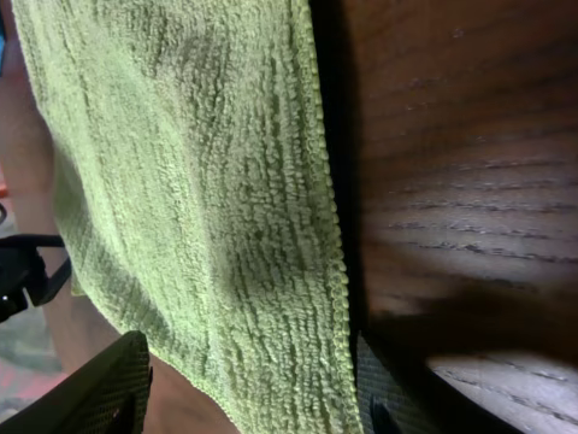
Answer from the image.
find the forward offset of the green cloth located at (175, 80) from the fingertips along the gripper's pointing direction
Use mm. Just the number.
47
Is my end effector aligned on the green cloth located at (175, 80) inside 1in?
no
